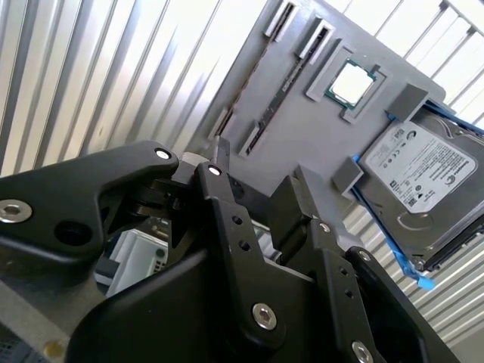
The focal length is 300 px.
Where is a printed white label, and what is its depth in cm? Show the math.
Pixel: (420, 168)
Edge pixels: (389, 189), (441, 140)
Size in the image = sqrt((441 - 389)^2 + (189 - 140)^2) = 71 px
Actual size ≈ 5.8 cm
Distance = focal length * actual size / size in the image = 300 * 5.8 / 71 = 24.5 cm
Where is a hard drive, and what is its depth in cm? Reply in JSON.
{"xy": [420, 184], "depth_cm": 24.8}
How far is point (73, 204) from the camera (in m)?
0.067
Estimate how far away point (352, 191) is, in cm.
32.6
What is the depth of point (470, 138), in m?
0.226
